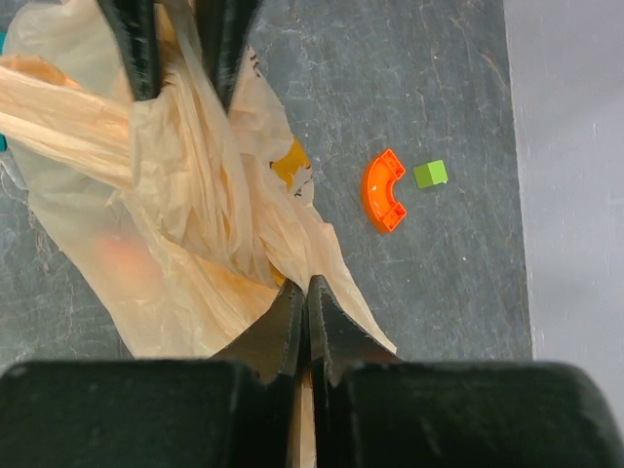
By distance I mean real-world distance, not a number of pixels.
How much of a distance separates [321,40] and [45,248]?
32.3 cm

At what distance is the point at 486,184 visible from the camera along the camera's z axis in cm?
54.8

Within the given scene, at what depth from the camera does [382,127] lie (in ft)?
1.537

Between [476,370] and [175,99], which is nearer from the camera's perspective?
[476,370]

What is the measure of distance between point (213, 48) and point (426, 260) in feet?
1.358

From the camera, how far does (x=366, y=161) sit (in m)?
0.450

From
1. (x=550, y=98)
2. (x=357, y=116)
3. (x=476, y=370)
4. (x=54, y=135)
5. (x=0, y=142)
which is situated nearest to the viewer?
(x=476, y=370)

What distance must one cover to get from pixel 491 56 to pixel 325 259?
0.565 m

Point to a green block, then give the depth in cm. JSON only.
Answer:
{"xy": [430, 174], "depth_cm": 46.5}

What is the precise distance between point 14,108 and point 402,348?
0.411 meters

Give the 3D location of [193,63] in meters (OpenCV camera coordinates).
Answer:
(-0.031, -0.044, 0.110)

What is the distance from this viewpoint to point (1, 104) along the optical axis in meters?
0.111

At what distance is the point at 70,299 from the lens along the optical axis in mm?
299

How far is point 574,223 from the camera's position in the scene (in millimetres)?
526

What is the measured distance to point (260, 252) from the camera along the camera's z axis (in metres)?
0.127

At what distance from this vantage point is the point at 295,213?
5.27 inches

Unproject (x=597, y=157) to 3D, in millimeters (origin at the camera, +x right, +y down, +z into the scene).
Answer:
(344, -92, 505)

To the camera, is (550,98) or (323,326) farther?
(550,98)
